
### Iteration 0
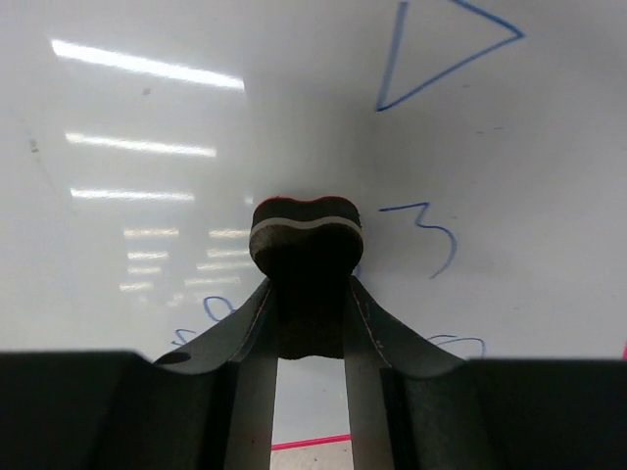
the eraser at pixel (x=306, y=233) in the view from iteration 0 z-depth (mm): 128
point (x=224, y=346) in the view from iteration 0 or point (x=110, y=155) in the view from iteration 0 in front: point (x=224, y=346) in the view from iteration 0

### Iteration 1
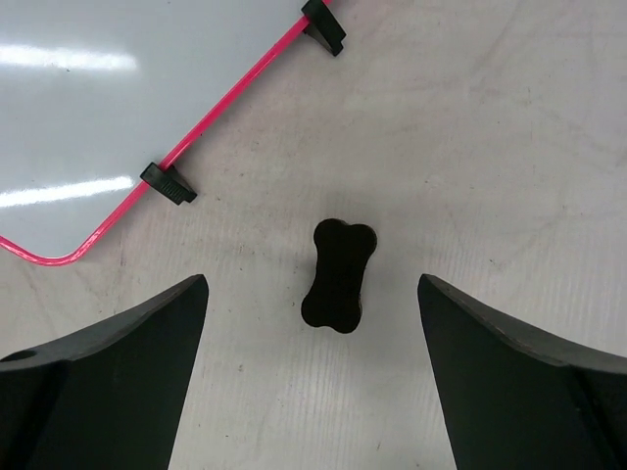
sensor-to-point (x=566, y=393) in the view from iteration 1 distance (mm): 63
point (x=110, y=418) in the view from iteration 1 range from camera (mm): 81
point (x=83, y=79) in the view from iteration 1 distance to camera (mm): 227
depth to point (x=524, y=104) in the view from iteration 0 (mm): 117
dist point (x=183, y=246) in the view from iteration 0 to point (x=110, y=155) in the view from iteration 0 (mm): 43
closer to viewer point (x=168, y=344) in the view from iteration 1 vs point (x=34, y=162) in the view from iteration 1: point (x=168, y=344) in the view from iteration 1
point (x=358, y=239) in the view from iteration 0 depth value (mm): 131
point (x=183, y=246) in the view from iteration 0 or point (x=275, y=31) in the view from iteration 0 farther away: point (x=183, y=246) in the view from iteration 0
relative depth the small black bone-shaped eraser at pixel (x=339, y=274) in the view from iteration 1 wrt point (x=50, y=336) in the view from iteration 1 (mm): -51
